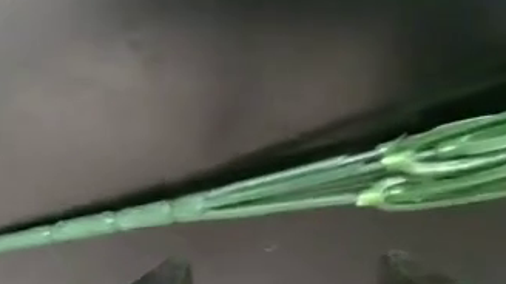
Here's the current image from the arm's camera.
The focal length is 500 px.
The blurred stem at x=369, y=196 is to the right of the end effector, true? (Y/N)
Don't guess: give n/a if it isn't shown.
Y
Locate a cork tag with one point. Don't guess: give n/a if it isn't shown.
n/a
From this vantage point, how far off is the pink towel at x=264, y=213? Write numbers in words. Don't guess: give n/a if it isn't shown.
n/a
